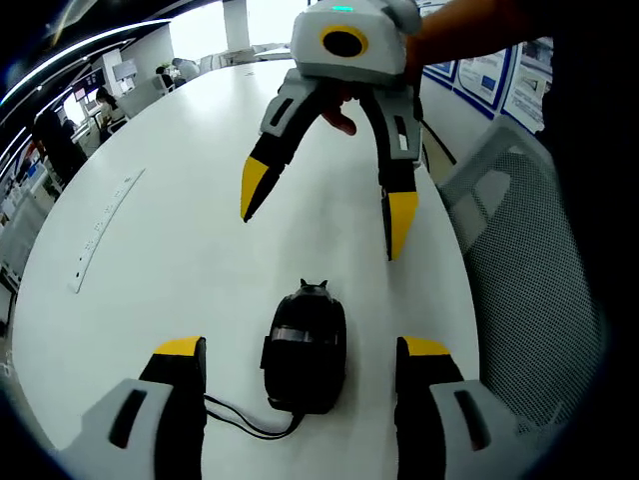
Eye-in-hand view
From the lens, pixel (x=140, y=243) is about 228 mm away.
Of pixel (x=340, y=249) and the tape measure at (x=305, y=346), nearest the camera position is the tape measure at (x=305, y=346).
Pixel (x=145, y=169) is at a depth of 333 mm.
